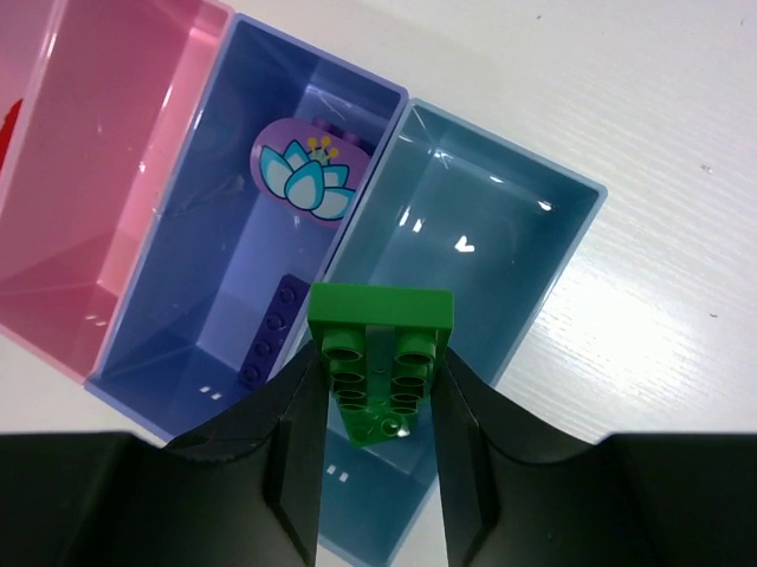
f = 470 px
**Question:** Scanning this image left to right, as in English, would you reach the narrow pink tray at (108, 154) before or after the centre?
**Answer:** before

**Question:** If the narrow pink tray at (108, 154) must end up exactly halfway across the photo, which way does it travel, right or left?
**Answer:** right

